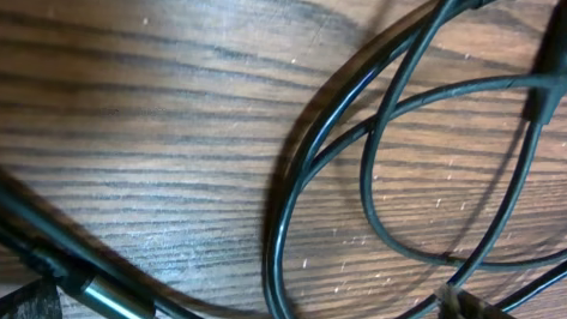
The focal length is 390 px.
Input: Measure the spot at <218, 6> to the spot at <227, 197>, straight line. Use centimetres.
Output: approx 4.9 cm
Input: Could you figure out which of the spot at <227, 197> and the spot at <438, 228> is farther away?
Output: the spot at <438, 228>
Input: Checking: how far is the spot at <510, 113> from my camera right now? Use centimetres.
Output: Estimated at 13.9 cm.
